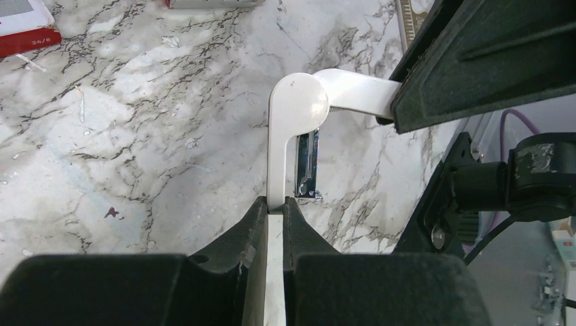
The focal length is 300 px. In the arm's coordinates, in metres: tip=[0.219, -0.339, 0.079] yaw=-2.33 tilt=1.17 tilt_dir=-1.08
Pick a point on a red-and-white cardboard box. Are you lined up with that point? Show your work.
Red-and-white cardboard box: at (28, 30)
Spot straight below the gripper: (221, 209)
Error right in the picture ~ -0.109 m
Error up in the picture ~ 0.080 m
Picture right, in the arm's axes = (cos(yaw), sin(yaw)) = (cos(-2.33), sin(-2.33)) = (-0.688, -0.725)
Picture up, in the arm's axes = (-sin(yaw), cos(yaw)) = (0.725, -0.688)
Move = error right * picture right + error up * picture up = -0.109 * (-0.688, -0.725) + 0.080 * (0.725, -0.688) = (0.133, 0.024) m
New position = tip + move = (0.219, -0.339) + (0.133, 0.024) = (0.352, -0.315) m
Distance to move = sqrt(0.133**2 + 0.024**2) = 0.135 m
Lined up (within 0.02 m)? 0.135 >= 0.02, so no
